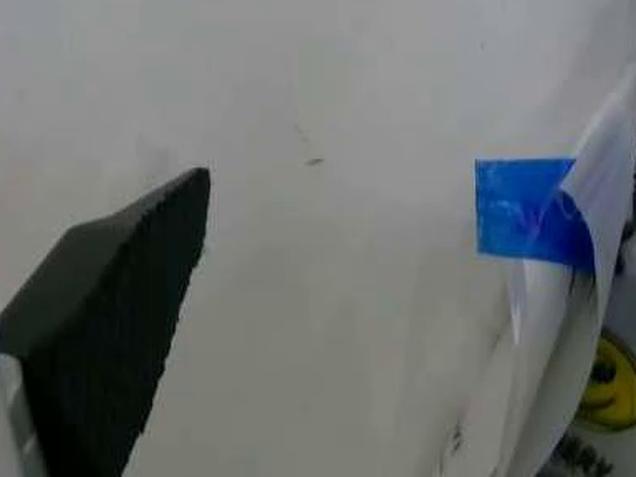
camera to the point at column 231, row 370 distance pls
In centimeters, please. Reply in plain English.
Its depth is about 46.3 cm.
Compute the depth of the point at column 380, row 332 in camera coordinates. In centimeters, please. Reply in plain English.
Somewhere near 46.3 cm.
Quick sanity check: the point at column 626, row 385 more than 30 cm out from the camera? (Y/N)
Y.
How much distance separates the camera from the point at column 332, row 308 (centimeters)? Reply in plain English.
Roughly 45.8 cm from the viewpoint.
How far into the scene is the point at column 439, row 130, counting from the camera (centimeters)? Reply in plain English.
Maybe 43.6 cm.
Camera-to-point at column 280, row 441 range (centimeters)? Reply in plain English.
The depth is 47.7 cm.
